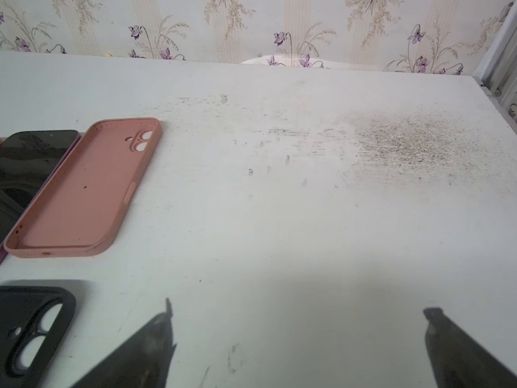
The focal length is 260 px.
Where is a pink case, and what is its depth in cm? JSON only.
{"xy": [72, 219], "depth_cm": 21.5}
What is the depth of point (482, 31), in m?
0.39
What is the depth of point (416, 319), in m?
0.17
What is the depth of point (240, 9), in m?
0.40
